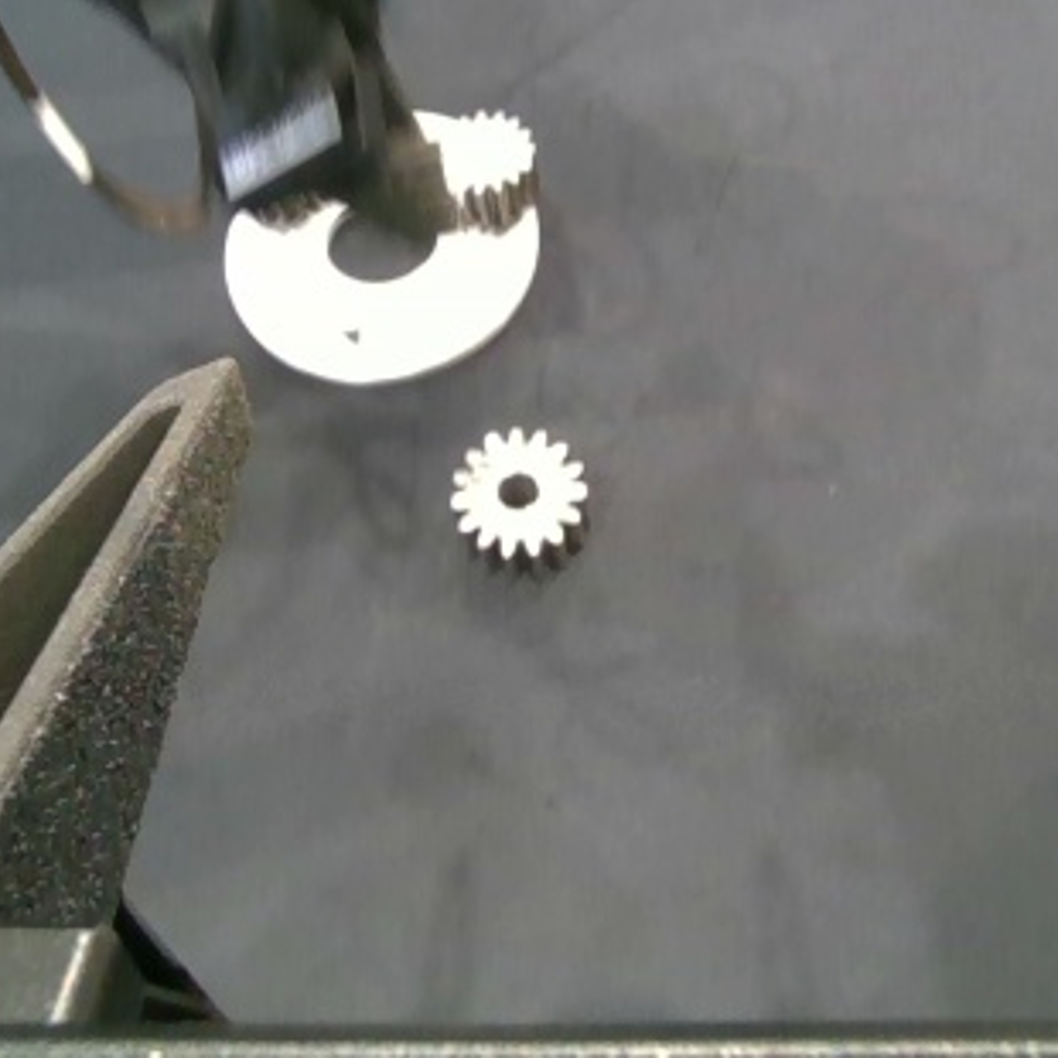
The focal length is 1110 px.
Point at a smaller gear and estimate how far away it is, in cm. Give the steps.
Position in the image: (523, 479)
Opposite edges: (518, 428), (518, 564)
Span in the image = 564 - 428 = 136 px
Physical span ~ 5.3 cm
Distance = focal length * physical span / span in the image = 1110 * 5.3 / 136 = 43.3 cm
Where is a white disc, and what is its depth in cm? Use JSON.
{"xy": [356, 329], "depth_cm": 46.9}
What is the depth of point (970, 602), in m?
0.416
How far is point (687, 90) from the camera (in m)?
0.520
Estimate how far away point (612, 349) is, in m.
0.466
